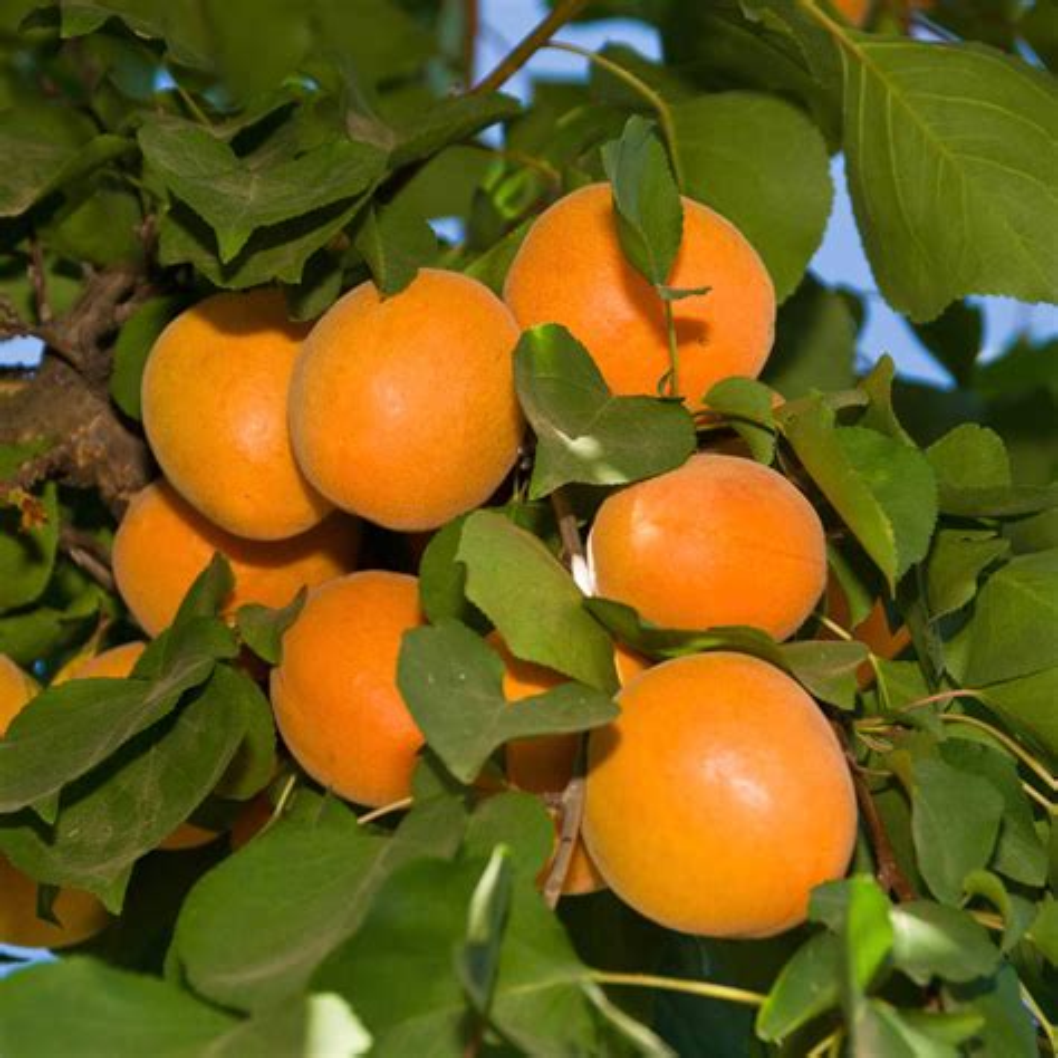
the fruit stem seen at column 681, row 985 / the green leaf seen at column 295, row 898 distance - 0.066 meters
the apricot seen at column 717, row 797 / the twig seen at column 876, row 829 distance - 0.045 meters
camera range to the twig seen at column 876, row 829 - 0.510 meters
